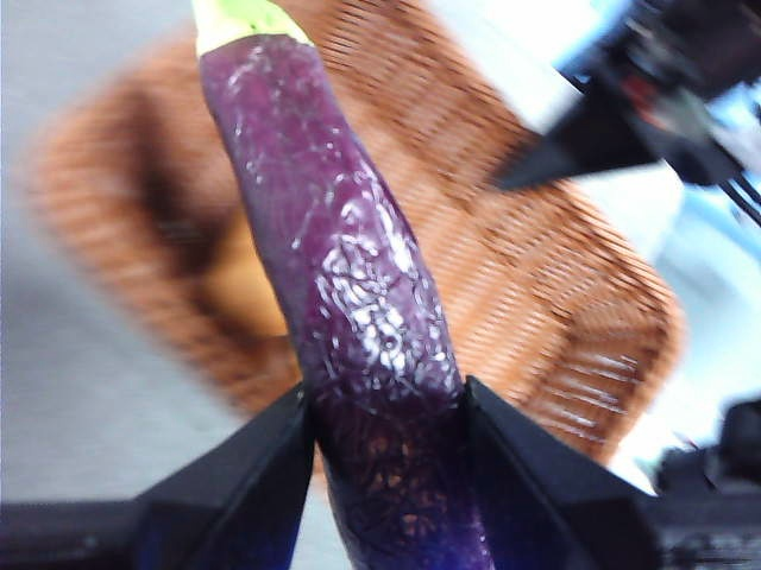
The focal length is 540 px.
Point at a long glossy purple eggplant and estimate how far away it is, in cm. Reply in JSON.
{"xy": [345, 273], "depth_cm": 11.4}
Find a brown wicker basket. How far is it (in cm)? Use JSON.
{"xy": [535, 273], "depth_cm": 37.4}
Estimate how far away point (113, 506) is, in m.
0.060
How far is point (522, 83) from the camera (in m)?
0.646
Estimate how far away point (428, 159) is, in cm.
36.5
